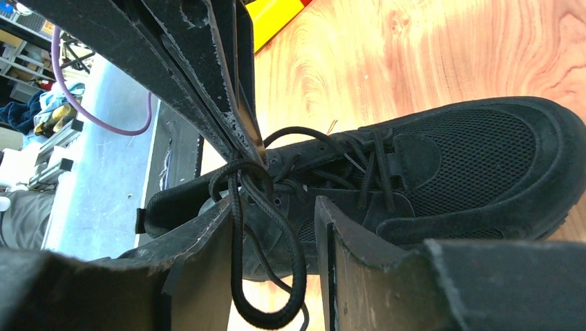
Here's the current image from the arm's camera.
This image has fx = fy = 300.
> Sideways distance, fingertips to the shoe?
Roughly 3.5 in right for the shoe.
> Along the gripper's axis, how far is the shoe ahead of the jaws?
Still 0.3 in.
